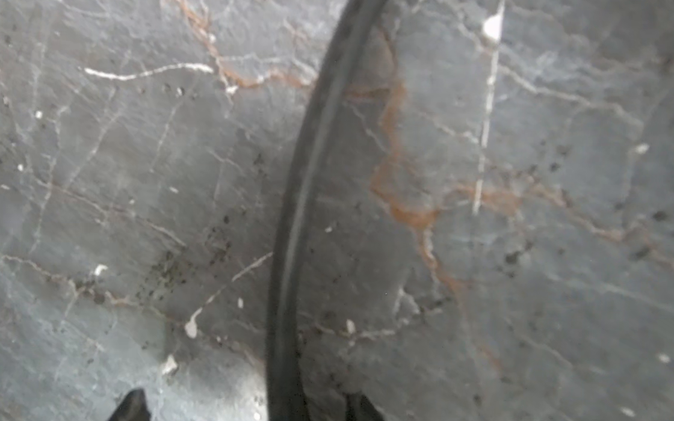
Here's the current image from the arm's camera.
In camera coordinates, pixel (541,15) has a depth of 9cm.
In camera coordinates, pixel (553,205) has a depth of 9cm.
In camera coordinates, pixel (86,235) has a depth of 10cm.
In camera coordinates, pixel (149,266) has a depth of 10cm.
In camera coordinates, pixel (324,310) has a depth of 10cm.
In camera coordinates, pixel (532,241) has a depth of 10cm.
